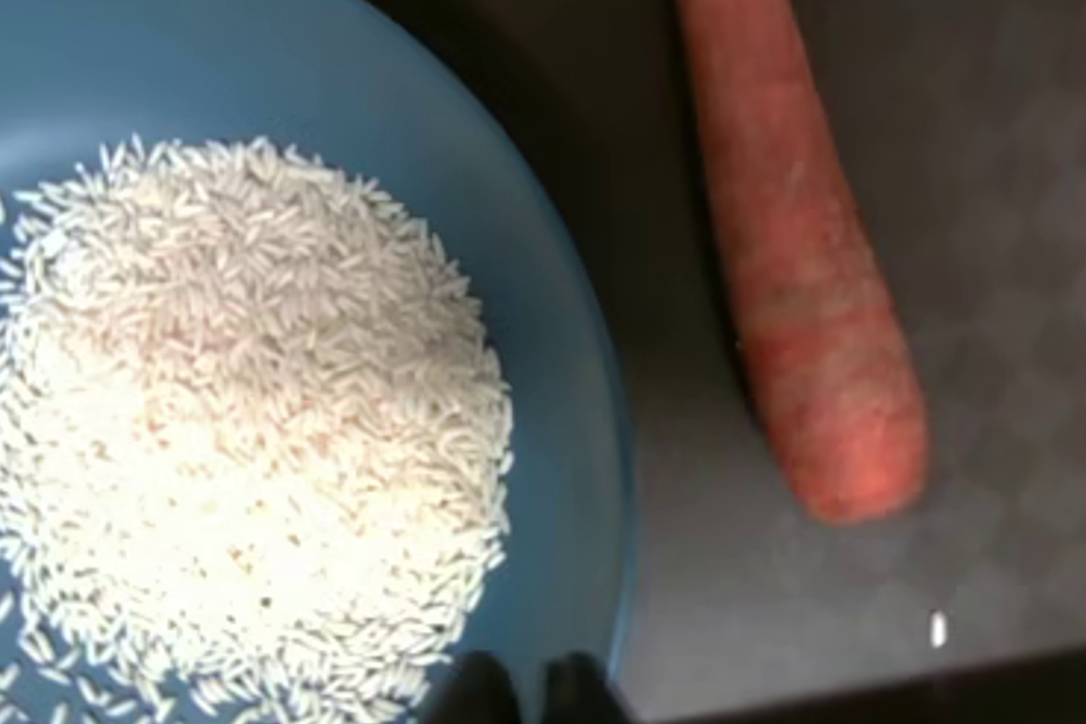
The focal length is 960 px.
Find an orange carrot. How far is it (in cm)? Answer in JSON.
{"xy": [813, 313], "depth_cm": 16.3}
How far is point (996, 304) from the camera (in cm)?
18.5
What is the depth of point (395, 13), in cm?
20.1
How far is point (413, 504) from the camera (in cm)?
18.9
